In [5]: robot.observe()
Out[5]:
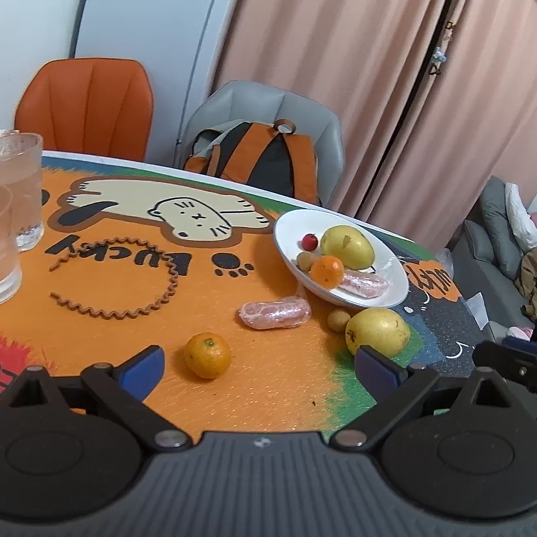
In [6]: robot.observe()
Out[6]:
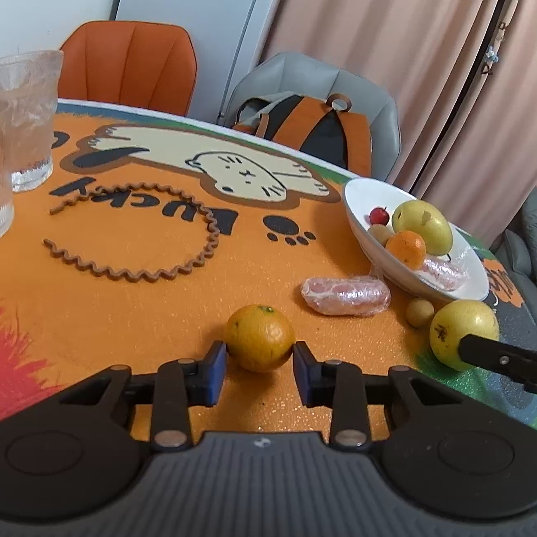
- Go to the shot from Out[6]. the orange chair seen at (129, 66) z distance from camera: 74 centimeters
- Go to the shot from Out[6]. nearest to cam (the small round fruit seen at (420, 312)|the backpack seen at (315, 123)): the small round fruit
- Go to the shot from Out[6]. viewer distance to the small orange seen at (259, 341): 15 centimeters
